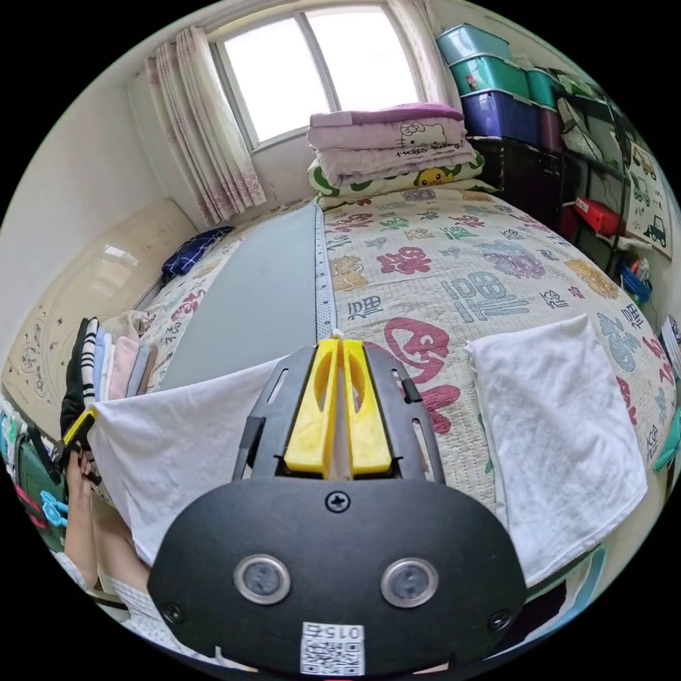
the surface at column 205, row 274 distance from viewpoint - 41in
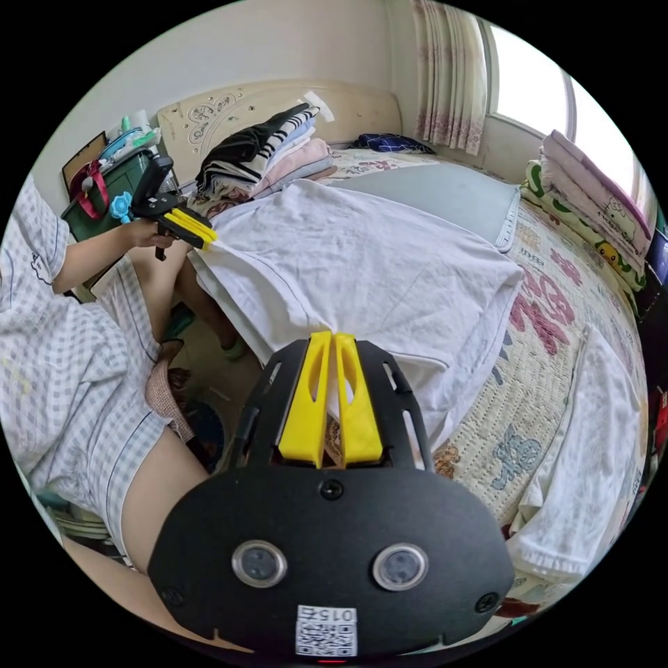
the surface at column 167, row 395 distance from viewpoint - 17in
